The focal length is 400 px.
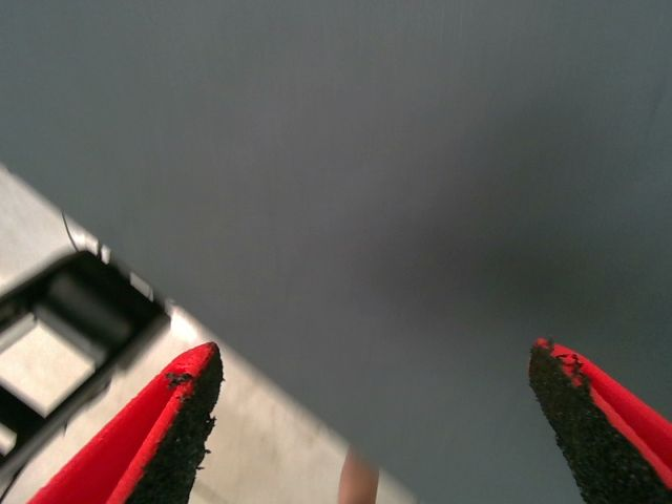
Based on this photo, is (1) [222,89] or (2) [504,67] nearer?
(2) [504,67]

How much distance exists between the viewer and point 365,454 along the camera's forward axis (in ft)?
1.091

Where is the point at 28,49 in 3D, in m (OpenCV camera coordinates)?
(-0.181, -0.113, 0.231)

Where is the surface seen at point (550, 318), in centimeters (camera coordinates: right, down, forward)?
(11.9, 4.2, 23.0)

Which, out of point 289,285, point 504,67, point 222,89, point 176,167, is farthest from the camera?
point 289,285

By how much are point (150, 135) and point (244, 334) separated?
0.508 ft

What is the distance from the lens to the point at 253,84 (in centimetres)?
20.9

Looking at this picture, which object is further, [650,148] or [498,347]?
[498,347]

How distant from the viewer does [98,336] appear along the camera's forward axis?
0.564m

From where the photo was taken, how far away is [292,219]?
24.7 centimetres

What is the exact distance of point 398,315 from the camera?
26.2 centimetres

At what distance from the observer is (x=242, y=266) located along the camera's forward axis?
0.911 ft

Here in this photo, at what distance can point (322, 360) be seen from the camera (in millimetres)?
298

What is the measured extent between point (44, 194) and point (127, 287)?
0.335m

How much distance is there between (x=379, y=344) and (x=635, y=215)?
16.6 centimetres

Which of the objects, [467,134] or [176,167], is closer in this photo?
[467,134]

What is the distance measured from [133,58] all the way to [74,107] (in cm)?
5.9

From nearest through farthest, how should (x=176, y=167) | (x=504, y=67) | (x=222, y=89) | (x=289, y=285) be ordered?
(x=504, y=67)
(x=222, y=89)
(x=176, y=167)
(x=289, y=285)

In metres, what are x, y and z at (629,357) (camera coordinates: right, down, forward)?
(0.165, 0.064, 0.229)

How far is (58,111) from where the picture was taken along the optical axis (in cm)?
24.9

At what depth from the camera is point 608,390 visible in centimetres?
7.5

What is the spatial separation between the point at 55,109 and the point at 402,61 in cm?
21.7

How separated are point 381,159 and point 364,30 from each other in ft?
0.198
